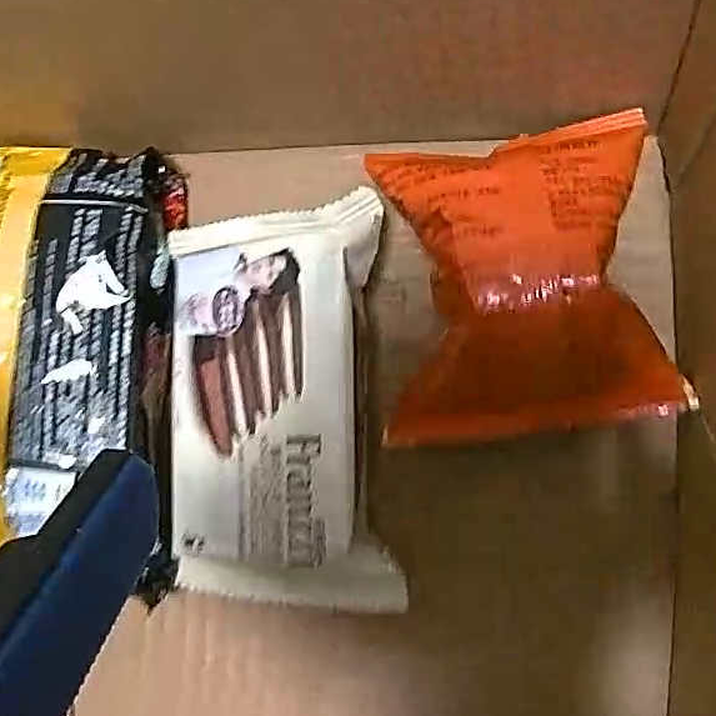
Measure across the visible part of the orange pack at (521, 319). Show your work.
Real span ≈ 8.4 cm
Edges: (492, 151), (541, 429)
Span in pixels = sqrt((541 - 492)^2 + (429 - 151)^2) = 282 px
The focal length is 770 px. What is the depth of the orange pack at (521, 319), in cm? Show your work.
Distance = focal length * real span / span in pixels = 770 * 8.4 / 282 = 22.9 cm
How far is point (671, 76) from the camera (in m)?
0.224
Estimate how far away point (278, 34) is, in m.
0.208
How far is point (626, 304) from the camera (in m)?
0.218
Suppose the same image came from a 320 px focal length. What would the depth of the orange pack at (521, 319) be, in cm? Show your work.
Distance = focal length * real span / span in pixels = 320 * 8.4 / 282 = 9.5 cm
